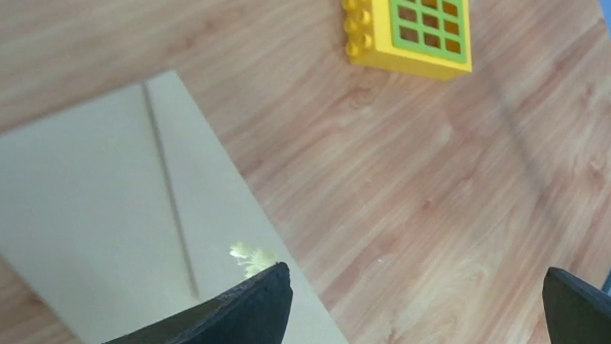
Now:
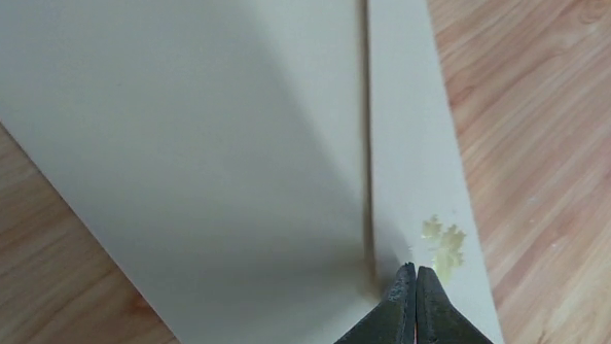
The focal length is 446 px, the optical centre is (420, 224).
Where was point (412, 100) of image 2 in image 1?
[210, 174]
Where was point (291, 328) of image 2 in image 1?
[139, 315]
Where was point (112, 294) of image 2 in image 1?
[17, 293]
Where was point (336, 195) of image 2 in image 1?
[161, 233]
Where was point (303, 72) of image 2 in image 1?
[127, 168]
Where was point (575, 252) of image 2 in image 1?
[408, 266]
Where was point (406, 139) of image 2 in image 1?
[209, 197]
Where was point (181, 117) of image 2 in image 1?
[52, 199]
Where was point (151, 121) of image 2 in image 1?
[35, 202]
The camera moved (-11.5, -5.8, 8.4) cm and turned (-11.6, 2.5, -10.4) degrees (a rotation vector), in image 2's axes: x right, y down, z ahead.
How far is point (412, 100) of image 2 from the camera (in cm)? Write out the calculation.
Same point in image 1: (210, 174)
Lens distortion: small
Without the rotation = (210, 174) rotated by (11.6, -2.5, 10.4) degrees = (196, 35)
Parallax in x = 196 − 412 = -216 px
Pixels from centre = 196 − 420 = -224 px
Depth = (focal length × move right − pixels from centre × move ahead) / parallax = (446 × (-11.5) − (-224) × 8.4) / (-216) = (-5129 − (-1881.6)) / (-216) = -3247.4 / (-216) = 15.0 cm
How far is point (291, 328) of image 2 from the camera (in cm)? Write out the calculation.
Same point in image 1: (139, 315)
Lens distortion: small
Without the rotation = (139, 315) rotated by (11.6, -2.5, 10.4) degrees = (110, 171)
Parallax in x = 110 − 291 = -181 px
Pixels from centre = 110 − 420 = -310 px
Depth = (focal length × move right − pixels from centre × move ahead) / parallax = (446 × (-11.5) − (-310) × 8.4) / (-181) = (-5129 − (-2604)) / (-181) = -2525 / (-181) = 14.0 cm
